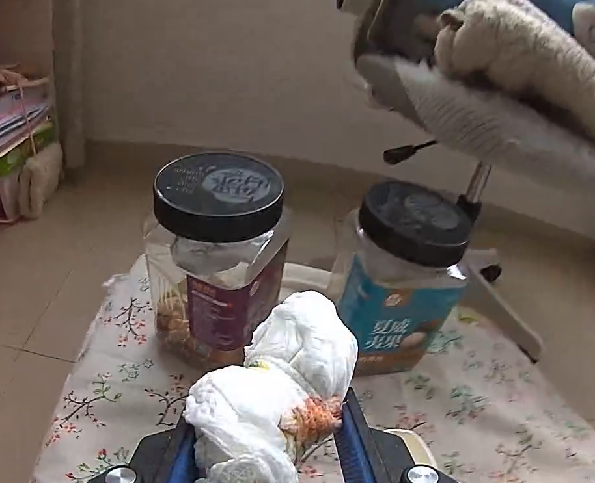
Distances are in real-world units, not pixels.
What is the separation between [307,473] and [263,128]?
1026mm

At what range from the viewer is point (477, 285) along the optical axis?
755 mm

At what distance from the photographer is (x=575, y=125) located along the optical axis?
39.9 centimetres

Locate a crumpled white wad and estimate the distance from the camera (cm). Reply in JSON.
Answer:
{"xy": [280, 394], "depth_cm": 9.6}

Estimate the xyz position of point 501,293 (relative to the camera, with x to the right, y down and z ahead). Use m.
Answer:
(0.551, 0.122, 0.978)

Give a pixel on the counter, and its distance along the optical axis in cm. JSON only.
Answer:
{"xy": [507, 433], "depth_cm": 31.7}

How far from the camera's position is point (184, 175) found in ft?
0.910

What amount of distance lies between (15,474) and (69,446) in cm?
33.0

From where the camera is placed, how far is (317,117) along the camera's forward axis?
3.717ft

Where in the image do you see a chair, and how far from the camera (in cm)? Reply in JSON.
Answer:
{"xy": [526, 134], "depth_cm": 35.9}

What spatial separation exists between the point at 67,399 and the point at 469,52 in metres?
0.516

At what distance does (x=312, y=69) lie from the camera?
105.3 centimetres

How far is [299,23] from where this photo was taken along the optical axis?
3.203 feet

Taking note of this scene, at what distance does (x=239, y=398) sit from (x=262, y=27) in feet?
3.581

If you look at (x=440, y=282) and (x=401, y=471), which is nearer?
(x=401, y=471)

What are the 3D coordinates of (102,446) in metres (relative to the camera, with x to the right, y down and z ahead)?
(-0.151, 0.154, 0.254)

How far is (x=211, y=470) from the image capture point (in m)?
0.080

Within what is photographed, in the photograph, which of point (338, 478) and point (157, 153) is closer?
point (338, 478)

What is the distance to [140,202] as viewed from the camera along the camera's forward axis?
104.6 cm
